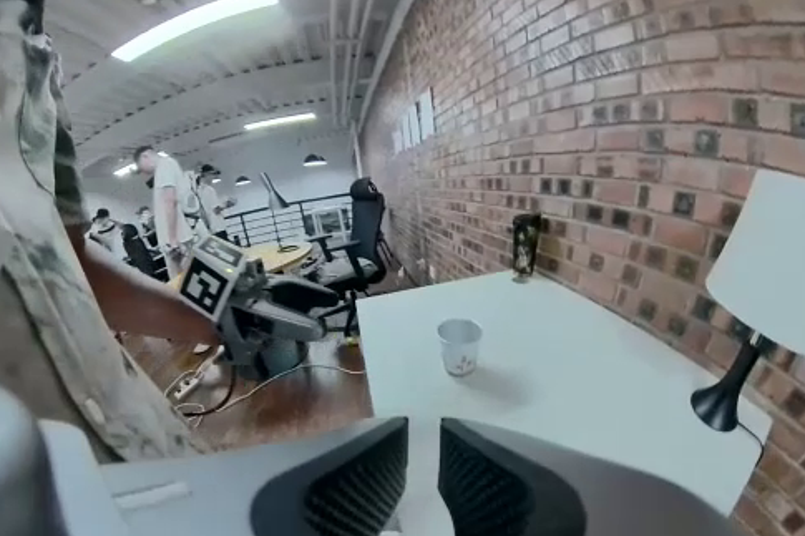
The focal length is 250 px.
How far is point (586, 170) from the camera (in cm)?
53.6
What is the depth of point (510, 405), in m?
0.358
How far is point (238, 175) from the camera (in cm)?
364.7
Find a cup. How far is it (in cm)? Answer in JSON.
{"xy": [462, 347], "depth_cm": 39.1}
